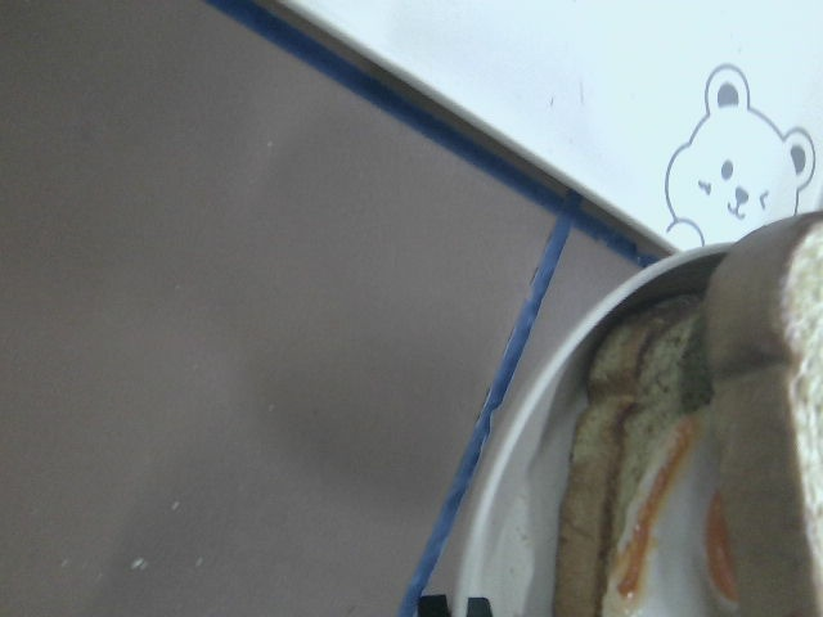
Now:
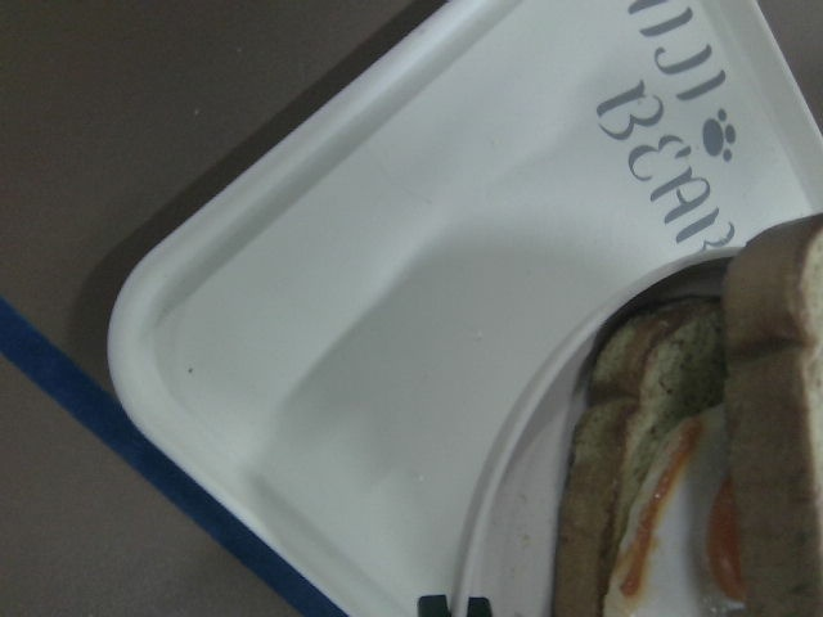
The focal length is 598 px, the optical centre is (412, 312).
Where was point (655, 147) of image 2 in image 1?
out of view
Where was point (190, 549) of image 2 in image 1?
[313, 86]
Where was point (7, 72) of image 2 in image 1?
out of view
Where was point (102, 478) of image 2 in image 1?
[235, 42]
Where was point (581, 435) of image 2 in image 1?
moved
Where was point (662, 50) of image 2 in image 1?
out of view
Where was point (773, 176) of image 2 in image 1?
out of view
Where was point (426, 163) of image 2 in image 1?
out of view
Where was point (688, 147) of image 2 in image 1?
out of view
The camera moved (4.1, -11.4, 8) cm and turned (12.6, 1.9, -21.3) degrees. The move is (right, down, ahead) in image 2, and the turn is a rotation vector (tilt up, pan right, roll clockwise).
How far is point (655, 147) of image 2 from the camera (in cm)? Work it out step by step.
Same point in image 1: out of view, so can't triangulate
Estimated depth: about 23.2 cm
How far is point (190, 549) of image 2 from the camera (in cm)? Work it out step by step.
Same point in image 1: (313, 86)
Lens distortion: small
With the camera's turn undone = (313, 86) rotated by (-12.6, -1.9, 21.3) degrees = (360, 201)
Parallax in y = 201 - 549 = -348 px
Pixels from centre = 201 - 312 = -111 px
Depth = (focal length * move down - pixels from centre * move ahead) / parallax = (598 * (-11.4) - (-111) * 8) / (-348) = (-6817.2 - (-888)) / (-348) = -5929.2 / (-348) = 17.0 cm
